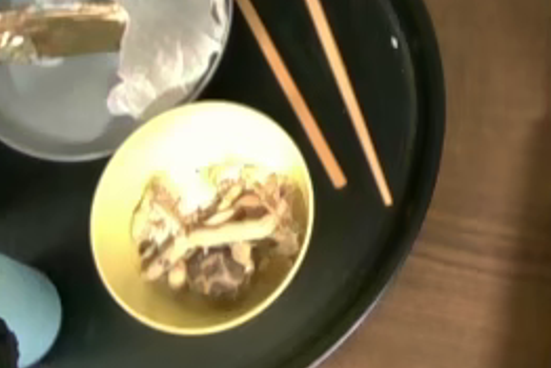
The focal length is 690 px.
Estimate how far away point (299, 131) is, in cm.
40.5
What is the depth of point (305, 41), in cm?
42.3
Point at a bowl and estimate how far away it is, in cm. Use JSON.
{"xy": [205, 135], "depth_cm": 38.3}
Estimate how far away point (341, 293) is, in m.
0.371
